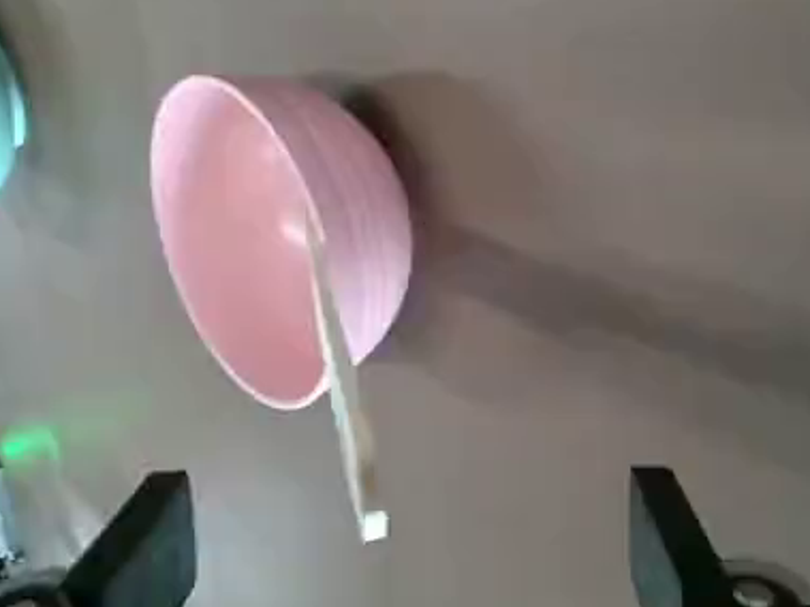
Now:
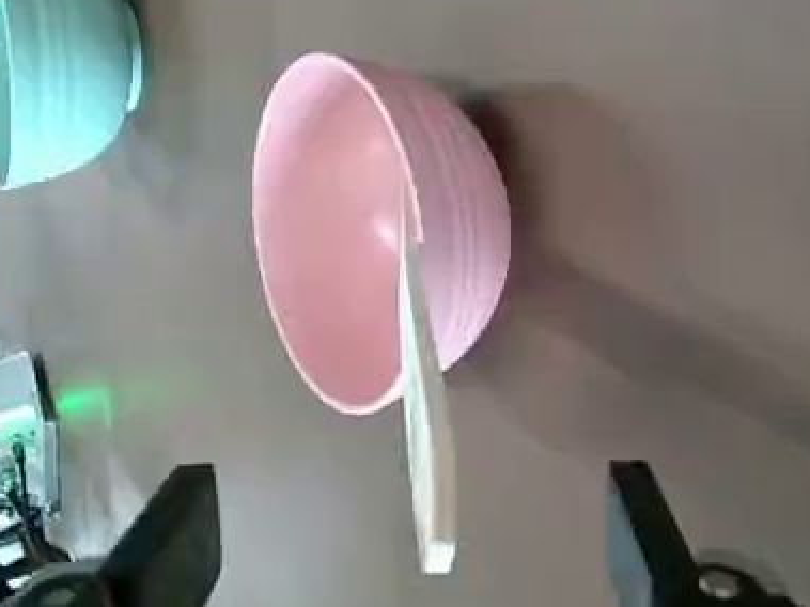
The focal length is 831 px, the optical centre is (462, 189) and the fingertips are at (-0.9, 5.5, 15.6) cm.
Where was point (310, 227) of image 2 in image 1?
[219, 240]
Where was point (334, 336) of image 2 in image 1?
[260, 338]
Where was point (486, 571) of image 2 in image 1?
[436, 539]
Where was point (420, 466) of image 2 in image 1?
[347, 446]
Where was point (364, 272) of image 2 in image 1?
[279, 273]
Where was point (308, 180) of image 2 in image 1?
[208, 195]
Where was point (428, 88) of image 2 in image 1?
[307, 93]
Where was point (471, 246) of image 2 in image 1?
[371, 235]
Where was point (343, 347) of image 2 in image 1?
[270, 347]
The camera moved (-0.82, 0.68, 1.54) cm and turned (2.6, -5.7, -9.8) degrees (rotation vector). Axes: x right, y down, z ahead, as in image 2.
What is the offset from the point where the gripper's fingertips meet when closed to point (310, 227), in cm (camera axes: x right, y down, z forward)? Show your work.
Match in image 1: (219, 240)
Lens distortion: small
With the camera's turn undone = (219, 240) rotated by (-2.6, 5.7, 9.8) degrees = (297, 242)
Disparity in y = 242 − 227 = 15 px
Pixels from centre = 242 − 189 = 53 px
Depth = (focal length × move down − pixels from centre × move ahead) / disparity = (831 × 0.68 − 53 × 1.54) / 15 = (565.08 − 81.62) / 15 = 483.46 / 15 = 32.2 cm
Right of the camera = (x − centre x) × depth / focal length = (310 − 462) × 32.2 / 831 = -5.9 cm
Down from the camera = (y − centre y) × depth / focal length = (227 − 189) × 32.2 / 831 = 1.5 cm
From the fingertips = (right, down, depth) − fingertips = (-5.9, 1.5, 32.2) − (-0.9, 5.5, 15.6) = (-5.0, -4.0, 16.6) cm
Between the fingers? no
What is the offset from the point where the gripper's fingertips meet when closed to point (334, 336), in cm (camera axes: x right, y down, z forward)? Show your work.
Match in image 1: (260, 338)
Lens distortion: small
With the camera's turn undone = (260, 338) rotated by (-2.6, 5.7, 9.8) degrees = (319, 344)
Disparity in x = 319 − 334 = -15 px
Pixels from centre = 319 − 462 = -143 px
Depth = (focal length × move right − pixels from centre × move ahead) / disparity = (831 × (-0.82) − (-143) × 1.54) / (-15) = (-681.42 − (-220.22)) / (-15) = -461.2 / (-15) = 30.7 cm
Right of the camera = (x − centre x) × depth / focal length = (334 − 462) × 30.7 / 831 = -4.7 cm
Down from the camera = (y − centre y) × depth / focal length = (336 − 189) × 30.7 / 831 = 5.4 cm
From the fingertips = (right, down, depth) − fingertips = (-4.7, 5.4, 30.7) − (-0.9, 5.5, 15.6) = (-3.8, -0.1, 15.1) cm
Between the fingers? no
